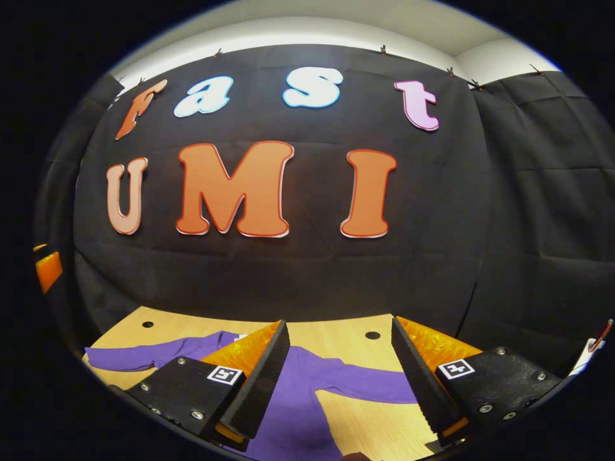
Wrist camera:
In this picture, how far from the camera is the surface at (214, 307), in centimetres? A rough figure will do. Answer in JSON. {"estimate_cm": 65}
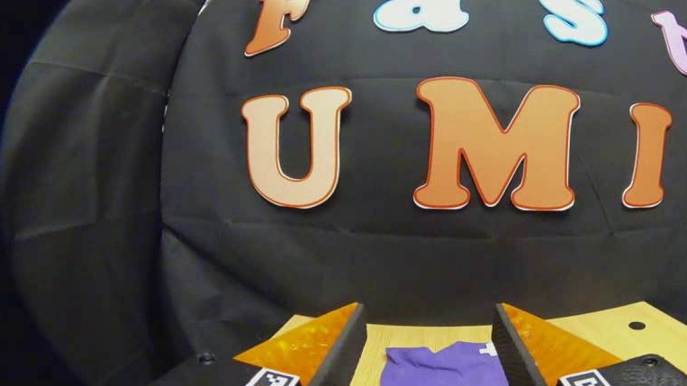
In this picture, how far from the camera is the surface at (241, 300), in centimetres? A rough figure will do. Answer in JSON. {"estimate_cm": 86}
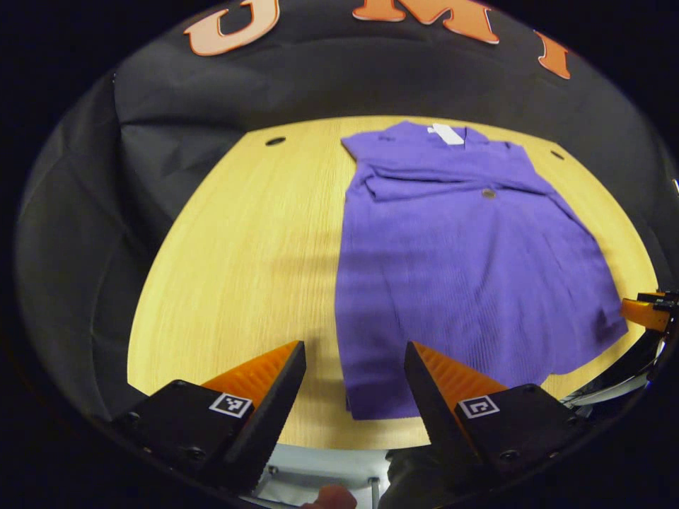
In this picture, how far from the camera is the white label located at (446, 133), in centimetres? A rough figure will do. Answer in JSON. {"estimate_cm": 45}
